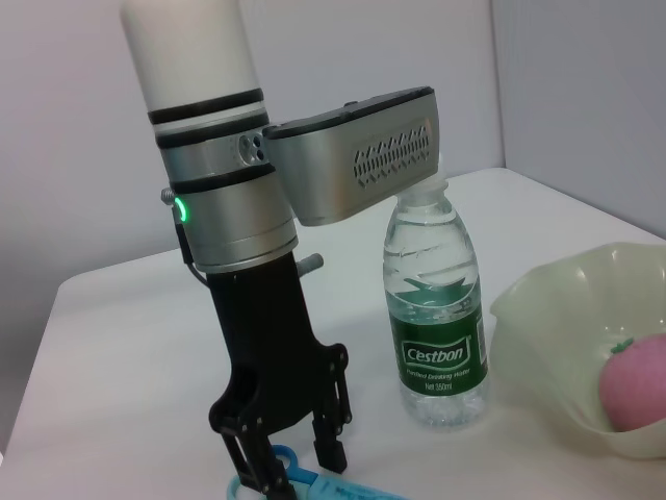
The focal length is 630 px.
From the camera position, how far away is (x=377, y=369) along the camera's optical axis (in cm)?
48.6

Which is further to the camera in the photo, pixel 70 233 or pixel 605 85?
pixel 70 233

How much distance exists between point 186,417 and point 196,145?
0.26 metres

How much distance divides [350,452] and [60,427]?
23.4 centimetres

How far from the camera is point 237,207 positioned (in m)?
0.30

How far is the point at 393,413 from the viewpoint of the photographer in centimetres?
43.5

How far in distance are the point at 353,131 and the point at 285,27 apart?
535 millimetres

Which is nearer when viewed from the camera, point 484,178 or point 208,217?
point 208,217

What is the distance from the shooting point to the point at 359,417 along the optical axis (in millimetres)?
438

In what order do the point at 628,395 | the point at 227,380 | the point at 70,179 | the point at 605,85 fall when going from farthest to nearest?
the point at 70,179 > the point at 605,85 > the point at 227,380 > the point at 628,395

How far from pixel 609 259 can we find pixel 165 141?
1.104 ft

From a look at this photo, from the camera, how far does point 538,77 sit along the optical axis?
28.67 inches

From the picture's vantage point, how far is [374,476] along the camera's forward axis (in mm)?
384

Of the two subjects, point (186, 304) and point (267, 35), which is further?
point (267, 35)

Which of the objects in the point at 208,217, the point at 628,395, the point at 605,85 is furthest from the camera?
the point at 605,85

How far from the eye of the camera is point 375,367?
19.23 inches

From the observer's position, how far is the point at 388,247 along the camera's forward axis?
388 mm

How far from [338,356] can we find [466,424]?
0.11 meters

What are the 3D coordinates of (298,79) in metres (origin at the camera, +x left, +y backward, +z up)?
(0.052, -0.786, 0.214)

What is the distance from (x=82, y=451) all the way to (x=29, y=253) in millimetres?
397

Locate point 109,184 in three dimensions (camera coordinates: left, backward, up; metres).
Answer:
(0.280, -0.772, 0.081)

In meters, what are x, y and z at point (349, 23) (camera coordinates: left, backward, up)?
(-0.011, -0.773, 0.278)

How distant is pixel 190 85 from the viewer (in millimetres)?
280
